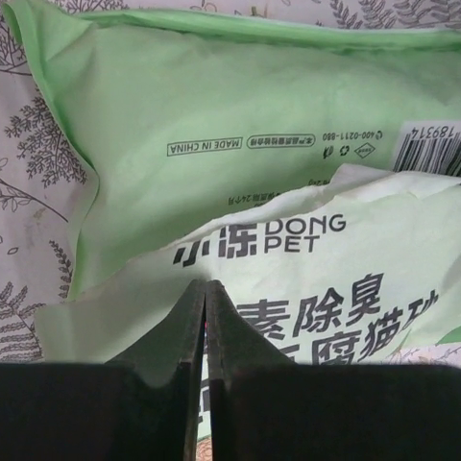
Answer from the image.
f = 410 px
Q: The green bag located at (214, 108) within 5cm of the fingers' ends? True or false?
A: false
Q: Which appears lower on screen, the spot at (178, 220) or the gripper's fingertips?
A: the gripper's fingertips
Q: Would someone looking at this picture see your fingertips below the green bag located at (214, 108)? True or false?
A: true
